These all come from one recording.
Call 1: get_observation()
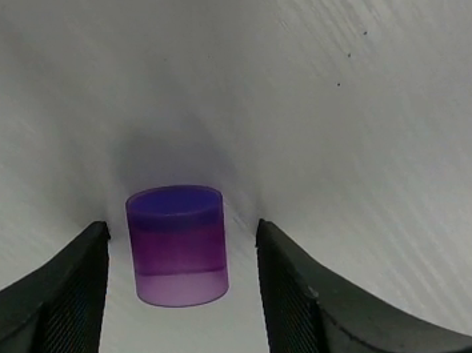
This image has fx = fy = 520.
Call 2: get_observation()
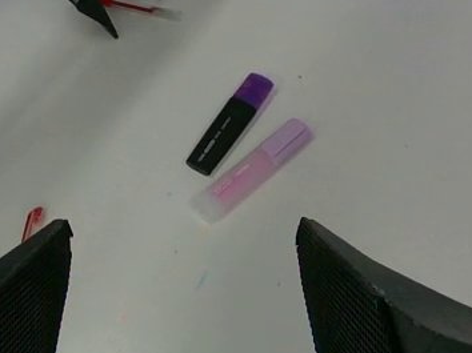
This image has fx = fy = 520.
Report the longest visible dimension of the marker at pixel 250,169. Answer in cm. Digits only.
11

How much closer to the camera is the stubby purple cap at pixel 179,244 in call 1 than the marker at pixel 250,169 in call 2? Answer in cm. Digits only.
28

